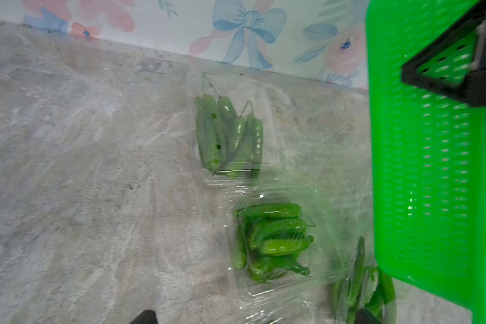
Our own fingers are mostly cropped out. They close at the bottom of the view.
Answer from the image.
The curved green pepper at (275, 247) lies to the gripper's right.
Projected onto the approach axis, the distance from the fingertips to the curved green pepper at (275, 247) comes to one hundred sixty-four millimetres.
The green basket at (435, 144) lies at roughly two hundred five millimetres from the camera.
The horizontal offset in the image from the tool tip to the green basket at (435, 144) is one hundred sixty-seven millimetres to the right.
